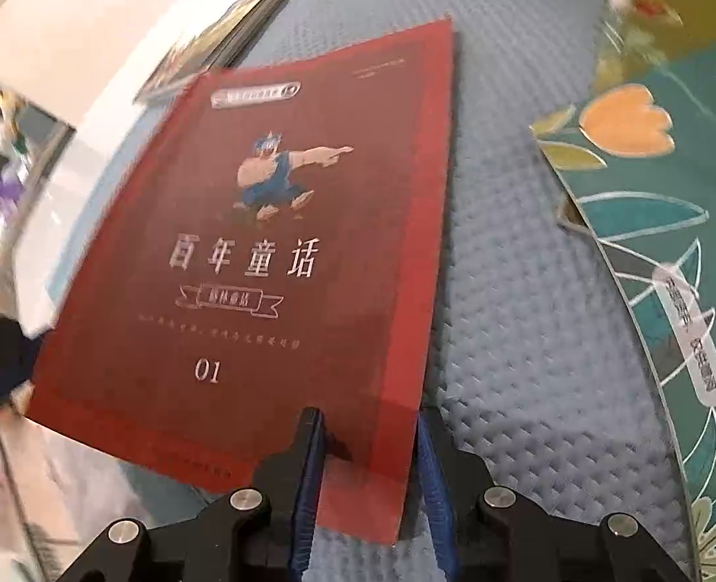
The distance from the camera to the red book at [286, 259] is 150 millimetres.
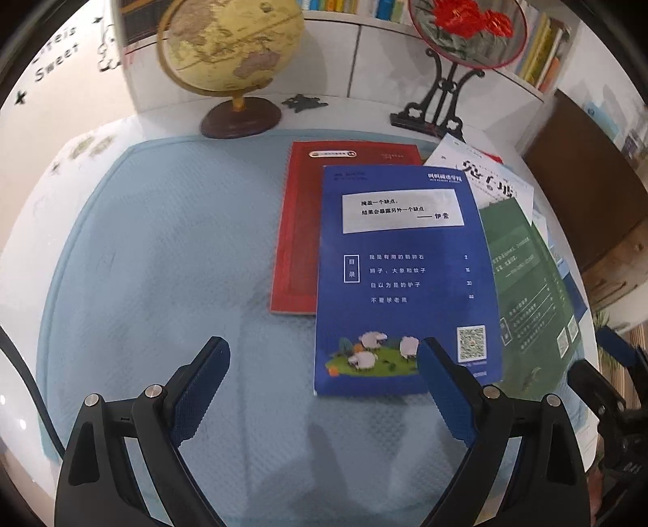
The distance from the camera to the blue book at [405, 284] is 198 millimetres.
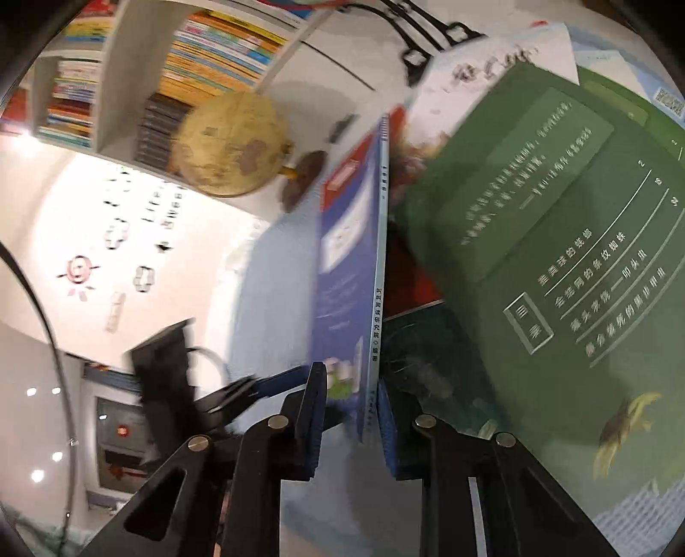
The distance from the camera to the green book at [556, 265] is 91 millimetres.
